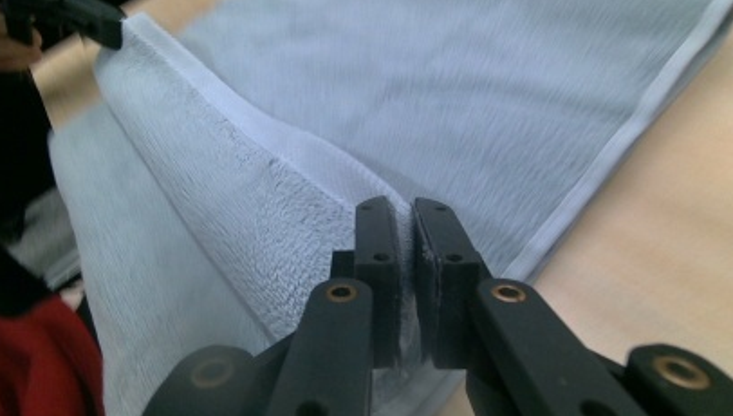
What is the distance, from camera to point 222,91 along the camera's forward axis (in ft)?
0.784

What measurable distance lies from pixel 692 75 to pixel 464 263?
0.547ft

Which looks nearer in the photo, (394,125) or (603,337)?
(603,337)

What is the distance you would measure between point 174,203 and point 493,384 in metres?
0.186

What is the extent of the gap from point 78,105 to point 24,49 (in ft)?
0.177

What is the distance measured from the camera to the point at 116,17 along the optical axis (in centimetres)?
29.2

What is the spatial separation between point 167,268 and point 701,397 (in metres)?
0.194

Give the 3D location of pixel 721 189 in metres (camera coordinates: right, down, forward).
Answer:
(0.130, -0.007, 0.143)

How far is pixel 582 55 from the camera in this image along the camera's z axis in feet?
0.596

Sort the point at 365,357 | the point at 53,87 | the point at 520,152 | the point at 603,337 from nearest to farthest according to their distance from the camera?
the point at 365,357 < the point at 603,337 < the point at 520,152 < the point at 53,87

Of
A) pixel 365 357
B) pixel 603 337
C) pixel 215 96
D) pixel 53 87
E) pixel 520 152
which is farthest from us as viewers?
pixel 53 87

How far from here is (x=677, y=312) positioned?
12.5 centimetres

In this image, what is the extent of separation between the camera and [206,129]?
217 mm

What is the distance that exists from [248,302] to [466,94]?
14.0 centimetres

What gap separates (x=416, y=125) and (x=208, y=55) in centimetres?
19.4

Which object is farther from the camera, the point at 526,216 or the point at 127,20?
the point at 127,20

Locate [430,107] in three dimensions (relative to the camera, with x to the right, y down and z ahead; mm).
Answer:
(32, -51, 198)

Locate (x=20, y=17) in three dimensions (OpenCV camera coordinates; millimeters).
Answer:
(-263, -145, 296)

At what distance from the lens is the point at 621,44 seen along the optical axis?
17.7cm

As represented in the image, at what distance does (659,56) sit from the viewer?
0.547 ft

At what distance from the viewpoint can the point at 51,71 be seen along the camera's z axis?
0.424 metres

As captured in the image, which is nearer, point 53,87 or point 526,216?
point 526,216

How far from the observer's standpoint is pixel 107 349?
172mm
